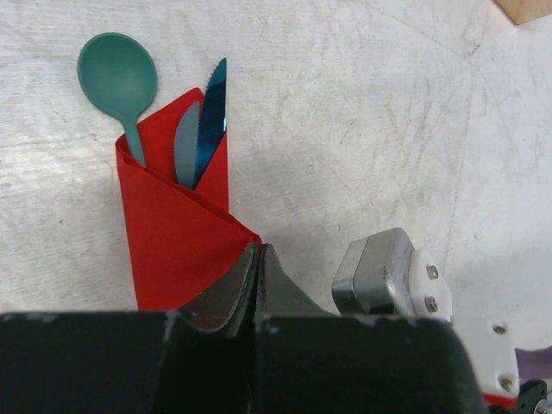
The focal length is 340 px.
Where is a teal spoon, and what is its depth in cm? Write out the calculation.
Location: (117, 73)
Edge pixels: (104, 112), (156, 72)
Size in the image = sqrt((156 - 104)^2 + (112 - 72)^2) = 66 px
Real size ≈ 3.9 cm
Distance from the camera = focal length * real size / size in the image = 340 * 3.9 / 66 = 20.1 cm
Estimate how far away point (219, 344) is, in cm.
4.4
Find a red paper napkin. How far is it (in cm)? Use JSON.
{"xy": [186, 241], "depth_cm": 19.1}
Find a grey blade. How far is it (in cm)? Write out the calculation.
Location: (186, 131)
Edge pixels: (174, 143), (196, 145)
Size in the image = sqrt((196 - 174)^2 + (145 - 143)^2) = 22 px
Real size ≈ 1.4 cm
Distance from the camera = focal length * real size / size in the image = 340 * 1.4 / 22 = 21.6 cm
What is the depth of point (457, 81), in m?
0.319
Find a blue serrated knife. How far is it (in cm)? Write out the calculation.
Location: (211, 129)
Edge pixels: (199, 121), (225, 124)
Size in the image = sqrt((225 - 199)^2 + (124 - 121)^2) = 26 px
Real size ≈ 1.7 cm
Distance from the camera = focal length * real size / size in the image = 340 * 1.7 / 26 = 22.2 cm
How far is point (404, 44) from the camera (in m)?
0.289
